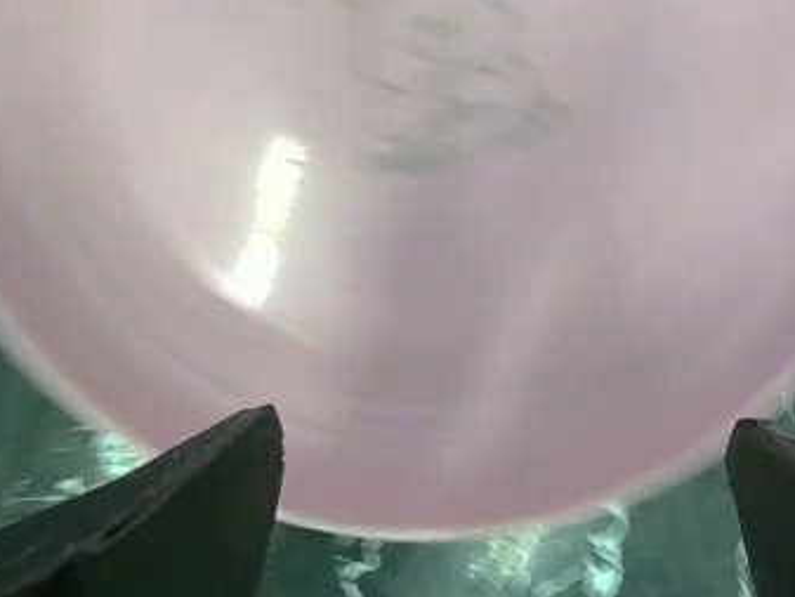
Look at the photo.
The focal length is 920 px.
The lateral shift required before the jaws line up with the plate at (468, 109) is 9 mm left.
The forward distance from the fingertips along the approach axis to the plate is 80 mm.
